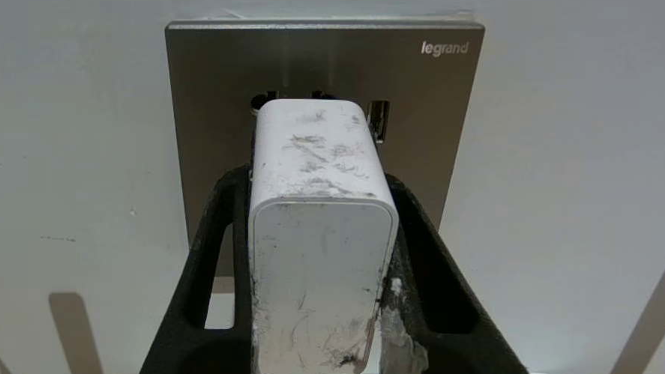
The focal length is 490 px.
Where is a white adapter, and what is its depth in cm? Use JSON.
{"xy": [322, 265], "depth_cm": 10.4}
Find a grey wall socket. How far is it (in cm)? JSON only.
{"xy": [222, 93], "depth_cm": 13.5}
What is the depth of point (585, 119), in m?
0.151
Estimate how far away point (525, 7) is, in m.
0.133
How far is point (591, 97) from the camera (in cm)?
14.7
